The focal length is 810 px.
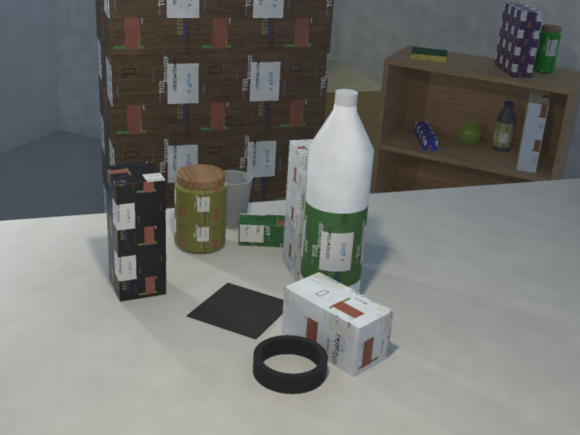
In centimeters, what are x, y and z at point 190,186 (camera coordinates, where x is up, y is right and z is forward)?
(4.8, -15.3, 124.5)

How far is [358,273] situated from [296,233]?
119 mm

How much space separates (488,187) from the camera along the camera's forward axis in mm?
1632

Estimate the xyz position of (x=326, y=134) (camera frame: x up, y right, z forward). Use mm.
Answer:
(110, 49, 1068)

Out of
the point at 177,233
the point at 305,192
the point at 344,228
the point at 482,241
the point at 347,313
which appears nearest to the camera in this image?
the point at 347,313

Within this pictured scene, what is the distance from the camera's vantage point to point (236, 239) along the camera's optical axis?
1.351m

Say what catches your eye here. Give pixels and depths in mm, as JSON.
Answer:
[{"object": "jar", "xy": [200, 208], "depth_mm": 1255}, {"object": "bottle", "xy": [337, 195], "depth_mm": 1078}, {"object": "cup", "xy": [236, 196], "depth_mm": 1353}]

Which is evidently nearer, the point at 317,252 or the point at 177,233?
the point at 317,252

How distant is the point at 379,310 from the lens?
1025mm

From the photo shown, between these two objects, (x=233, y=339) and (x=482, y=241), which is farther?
(x=482, y=241)

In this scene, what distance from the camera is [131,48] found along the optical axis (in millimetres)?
2177

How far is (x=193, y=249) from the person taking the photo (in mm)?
1285

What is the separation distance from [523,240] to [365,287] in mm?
354

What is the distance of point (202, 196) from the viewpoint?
4.090 feet

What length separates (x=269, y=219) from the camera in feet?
4.394

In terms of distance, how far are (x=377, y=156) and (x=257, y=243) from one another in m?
1.424

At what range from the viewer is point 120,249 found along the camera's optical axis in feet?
3.652

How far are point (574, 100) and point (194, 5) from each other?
1.142 meters
